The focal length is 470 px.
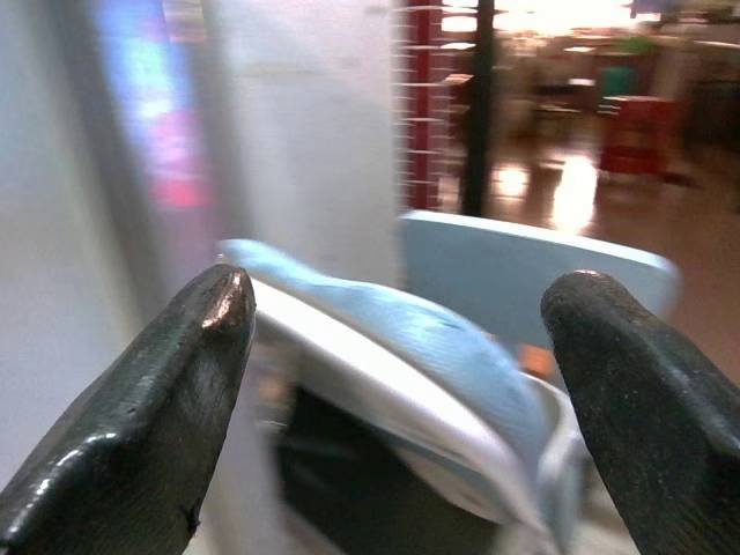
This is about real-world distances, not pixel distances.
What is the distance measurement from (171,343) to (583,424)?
0.239ft

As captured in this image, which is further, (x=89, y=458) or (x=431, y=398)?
(x=431, y=398)

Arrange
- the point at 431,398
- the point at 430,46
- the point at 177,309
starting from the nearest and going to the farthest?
the point at 177,309 → the point at 431,398 → the point at 430,46

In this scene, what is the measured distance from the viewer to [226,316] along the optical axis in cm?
7.9

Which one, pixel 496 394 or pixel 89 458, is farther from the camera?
pixel 496 394

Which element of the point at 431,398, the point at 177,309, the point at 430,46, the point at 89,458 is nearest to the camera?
the point at 89,458

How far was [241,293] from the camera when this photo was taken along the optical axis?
8.8cm

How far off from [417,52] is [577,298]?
789mm

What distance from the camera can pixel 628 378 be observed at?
0.072m

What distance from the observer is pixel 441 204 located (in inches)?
32.94

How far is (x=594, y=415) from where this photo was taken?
0.082 meters

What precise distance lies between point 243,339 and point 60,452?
0.110 ft

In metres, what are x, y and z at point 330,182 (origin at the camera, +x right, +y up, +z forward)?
(-0.075, 0.164, 0.870)

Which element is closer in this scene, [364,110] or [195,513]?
[195,513]

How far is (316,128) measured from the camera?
0.845m

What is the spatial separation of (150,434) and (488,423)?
9.35 inches

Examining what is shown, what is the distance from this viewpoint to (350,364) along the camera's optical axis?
267 millimetres

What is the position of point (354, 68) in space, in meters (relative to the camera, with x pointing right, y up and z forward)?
(-0.028, 0.349, 0.810)

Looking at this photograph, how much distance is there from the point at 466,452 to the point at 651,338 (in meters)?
0.208

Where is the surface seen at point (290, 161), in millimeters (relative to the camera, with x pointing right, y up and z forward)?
(-148, 204, 874)

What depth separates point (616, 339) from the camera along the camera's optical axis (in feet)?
0.247

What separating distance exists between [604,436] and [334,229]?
0.834m

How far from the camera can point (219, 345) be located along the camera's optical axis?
0.075 m
